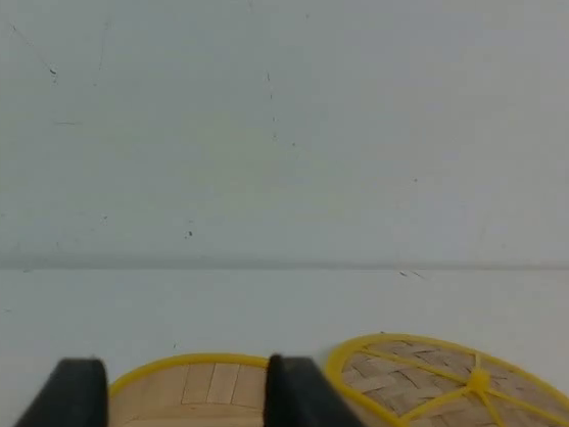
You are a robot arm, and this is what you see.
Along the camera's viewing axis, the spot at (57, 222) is 0.799 m out.
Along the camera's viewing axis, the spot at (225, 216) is 0.867 m out.
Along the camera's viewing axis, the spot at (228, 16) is 0.773 m out.
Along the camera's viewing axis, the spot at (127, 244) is 0.837 m out.
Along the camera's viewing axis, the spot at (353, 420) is 0.098 m out.
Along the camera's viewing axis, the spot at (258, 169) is 0.857 m out.
